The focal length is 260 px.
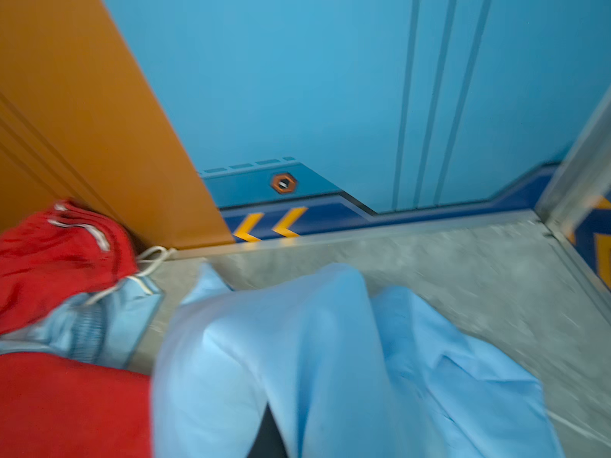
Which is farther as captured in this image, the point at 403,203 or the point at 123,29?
the point at 403,203

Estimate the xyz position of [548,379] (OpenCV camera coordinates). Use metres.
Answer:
(0.282, 0.163, 0.307)

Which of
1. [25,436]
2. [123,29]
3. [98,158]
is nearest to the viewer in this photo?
[123,29]

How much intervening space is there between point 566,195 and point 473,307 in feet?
0.826

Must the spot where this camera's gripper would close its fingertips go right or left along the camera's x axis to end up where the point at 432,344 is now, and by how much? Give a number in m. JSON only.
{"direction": "right", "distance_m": 0.152}

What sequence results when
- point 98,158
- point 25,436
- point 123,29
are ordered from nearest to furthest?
1. point 123,29
2. point 25,436
3. point 98,158

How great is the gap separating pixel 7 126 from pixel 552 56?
0.726 metres

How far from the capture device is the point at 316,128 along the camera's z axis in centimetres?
36.5

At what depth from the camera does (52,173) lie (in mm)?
422

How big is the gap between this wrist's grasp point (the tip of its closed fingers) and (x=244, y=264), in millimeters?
401

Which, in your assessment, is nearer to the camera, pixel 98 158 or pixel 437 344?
pixel 437 344

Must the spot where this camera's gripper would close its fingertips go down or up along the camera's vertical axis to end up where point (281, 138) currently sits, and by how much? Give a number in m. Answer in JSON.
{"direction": "up", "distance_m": 0.174}

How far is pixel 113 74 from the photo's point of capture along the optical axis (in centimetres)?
31.3

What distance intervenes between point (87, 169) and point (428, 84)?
531 millimetres

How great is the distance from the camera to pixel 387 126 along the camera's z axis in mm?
364

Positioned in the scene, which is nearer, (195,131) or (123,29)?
(123,29)

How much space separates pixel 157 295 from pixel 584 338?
0.622m

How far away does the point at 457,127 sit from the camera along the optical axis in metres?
0.365

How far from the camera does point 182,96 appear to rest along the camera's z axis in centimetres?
33.3

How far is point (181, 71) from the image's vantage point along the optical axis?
1.022 ft

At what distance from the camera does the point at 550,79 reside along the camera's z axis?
1.046 ft

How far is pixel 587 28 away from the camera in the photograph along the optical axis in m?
0.282

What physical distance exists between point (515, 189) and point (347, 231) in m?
0.293

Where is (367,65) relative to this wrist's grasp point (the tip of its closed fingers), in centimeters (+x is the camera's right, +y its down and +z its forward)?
(7.7, -23.4, 21.1)

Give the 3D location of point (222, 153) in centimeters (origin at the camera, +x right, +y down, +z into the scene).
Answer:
(-13.0, -11.0, 39.5)

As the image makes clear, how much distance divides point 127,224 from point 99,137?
0.623 feet

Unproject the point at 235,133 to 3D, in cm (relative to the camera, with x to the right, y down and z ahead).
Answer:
(-10.2, -13.2, 37.1)
